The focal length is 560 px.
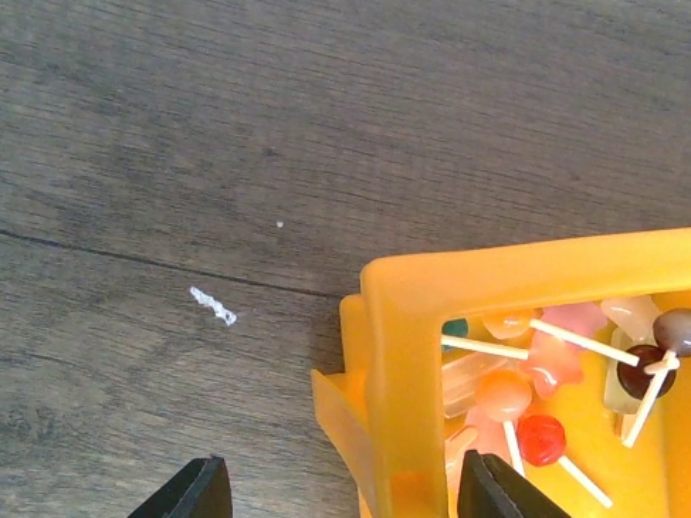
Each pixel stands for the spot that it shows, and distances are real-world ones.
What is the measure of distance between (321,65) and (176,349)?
90 millimetres

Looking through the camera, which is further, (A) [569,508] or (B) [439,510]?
(A) [569,508]

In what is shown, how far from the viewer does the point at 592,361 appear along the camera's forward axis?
0.550 ft

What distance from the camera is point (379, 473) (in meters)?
0.084

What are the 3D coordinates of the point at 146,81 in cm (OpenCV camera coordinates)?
(-5.4, -4.8, 15.2)

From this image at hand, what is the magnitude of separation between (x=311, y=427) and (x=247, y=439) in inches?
0.71

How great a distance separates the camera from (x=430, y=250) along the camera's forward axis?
0.541 feet

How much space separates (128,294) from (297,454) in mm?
64

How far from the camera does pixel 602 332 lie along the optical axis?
0.546 ft

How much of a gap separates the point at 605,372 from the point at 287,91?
126mm

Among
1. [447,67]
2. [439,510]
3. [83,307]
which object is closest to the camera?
[439,510]

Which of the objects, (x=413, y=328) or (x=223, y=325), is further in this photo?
(x=223, y=325)

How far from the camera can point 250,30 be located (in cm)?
15.8

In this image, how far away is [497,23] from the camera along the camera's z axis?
6.80 inches

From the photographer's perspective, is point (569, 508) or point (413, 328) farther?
point (569, 508)

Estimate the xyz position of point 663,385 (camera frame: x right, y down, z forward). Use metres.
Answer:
(0.090, 0.036, 0.156)

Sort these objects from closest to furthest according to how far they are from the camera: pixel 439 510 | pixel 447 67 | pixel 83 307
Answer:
pixel 439 510
pixel 83 307
pixel 447 67

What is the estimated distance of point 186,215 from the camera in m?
0.153

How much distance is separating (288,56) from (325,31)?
0.043 feet

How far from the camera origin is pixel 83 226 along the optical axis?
0.483ft

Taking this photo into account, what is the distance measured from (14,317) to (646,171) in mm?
192

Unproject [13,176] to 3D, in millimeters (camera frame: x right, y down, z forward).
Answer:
(-87, -21, 145)

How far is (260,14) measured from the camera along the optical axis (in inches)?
6.27
